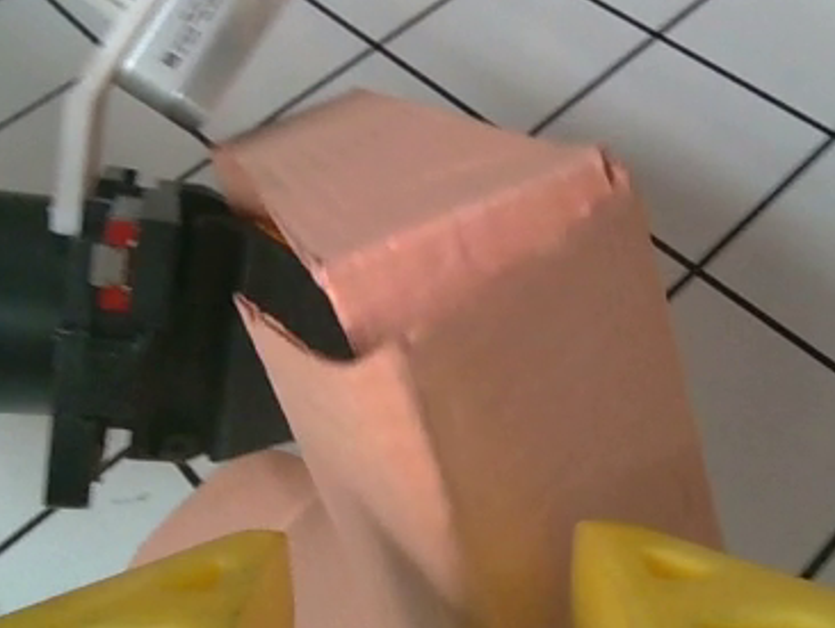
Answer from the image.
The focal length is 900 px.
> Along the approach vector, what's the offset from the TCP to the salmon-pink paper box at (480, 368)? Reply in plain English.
It's 17 mm.
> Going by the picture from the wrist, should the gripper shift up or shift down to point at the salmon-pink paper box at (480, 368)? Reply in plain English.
It has to go up to point at the salmon-pink paper box at (480, 368).
